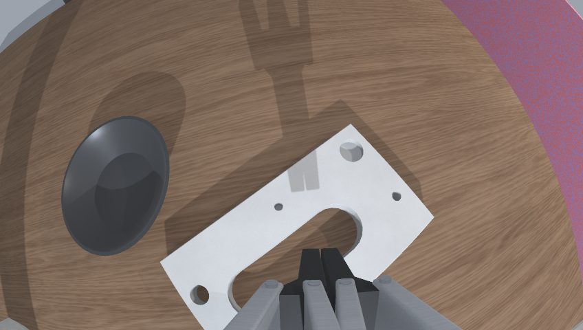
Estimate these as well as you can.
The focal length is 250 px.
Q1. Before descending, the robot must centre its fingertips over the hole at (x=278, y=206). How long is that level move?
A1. 45 mm

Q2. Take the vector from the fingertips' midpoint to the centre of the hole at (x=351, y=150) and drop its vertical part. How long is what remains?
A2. 86 mm

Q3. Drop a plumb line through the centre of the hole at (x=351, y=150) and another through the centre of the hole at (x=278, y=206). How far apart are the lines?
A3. 68 mm

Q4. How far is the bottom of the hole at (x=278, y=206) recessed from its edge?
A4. 8 mm

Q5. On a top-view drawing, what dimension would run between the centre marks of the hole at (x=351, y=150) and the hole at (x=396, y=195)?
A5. 48 mm

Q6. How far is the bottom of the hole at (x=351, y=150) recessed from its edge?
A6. 5 mm

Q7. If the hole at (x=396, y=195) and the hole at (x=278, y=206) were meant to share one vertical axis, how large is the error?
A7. 86 mm

